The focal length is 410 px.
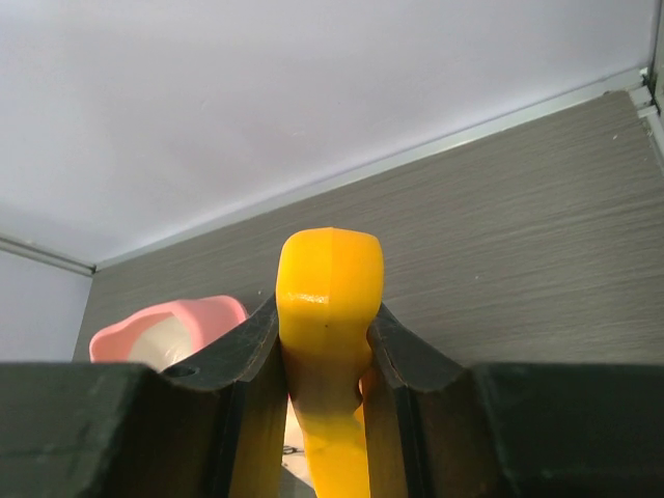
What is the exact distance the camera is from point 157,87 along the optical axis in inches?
20.37

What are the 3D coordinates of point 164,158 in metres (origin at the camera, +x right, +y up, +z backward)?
(-0.271, 0.145, -0.647)

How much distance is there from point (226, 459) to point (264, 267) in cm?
62.5

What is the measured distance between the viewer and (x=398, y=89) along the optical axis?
20.44 inches

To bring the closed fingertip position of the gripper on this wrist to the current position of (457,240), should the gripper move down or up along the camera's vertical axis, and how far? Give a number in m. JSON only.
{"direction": "up", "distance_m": 0.029}

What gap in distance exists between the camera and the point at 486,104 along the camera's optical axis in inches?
21.27

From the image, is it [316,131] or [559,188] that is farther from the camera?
[316,131]

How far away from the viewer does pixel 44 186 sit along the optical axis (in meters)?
0.72

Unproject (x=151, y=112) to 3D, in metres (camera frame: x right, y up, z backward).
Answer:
(-0.251, 0.188, -0.557)

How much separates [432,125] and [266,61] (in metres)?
0.24

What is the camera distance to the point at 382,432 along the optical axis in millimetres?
82

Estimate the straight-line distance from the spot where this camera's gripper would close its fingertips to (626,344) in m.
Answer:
0.37

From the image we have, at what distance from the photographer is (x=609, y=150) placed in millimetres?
450

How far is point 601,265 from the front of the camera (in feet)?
1.36

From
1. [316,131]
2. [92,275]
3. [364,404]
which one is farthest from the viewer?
[92,275]

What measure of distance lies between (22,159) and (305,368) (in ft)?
2.47

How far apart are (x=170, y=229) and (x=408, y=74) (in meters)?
0.60

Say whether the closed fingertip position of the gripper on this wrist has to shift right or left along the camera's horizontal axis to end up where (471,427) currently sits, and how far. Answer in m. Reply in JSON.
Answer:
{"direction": "right", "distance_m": 0.017}

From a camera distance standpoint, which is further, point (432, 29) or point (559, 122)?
point (559, 122)

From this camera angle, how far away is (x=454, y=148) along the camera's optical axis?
562 mm

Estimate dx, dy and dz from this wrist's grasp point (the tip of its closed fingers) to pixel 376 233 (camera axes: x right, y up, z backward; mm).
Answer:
(63, 39, -432)

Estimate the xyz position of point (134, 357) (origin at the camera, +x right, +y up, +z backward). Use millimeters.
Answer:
(-324, -177, -657)

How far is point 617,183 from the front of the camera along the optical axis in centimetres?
43.4

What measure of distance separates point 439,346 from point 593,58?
0.38 m

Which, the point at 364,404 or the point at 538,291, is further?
the point at 538,291

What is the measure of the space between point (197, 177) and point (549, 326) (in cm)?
57.3

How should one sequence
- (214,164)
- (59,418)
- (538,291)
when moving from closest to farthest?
(59,418)
(538,291)
(214,164)
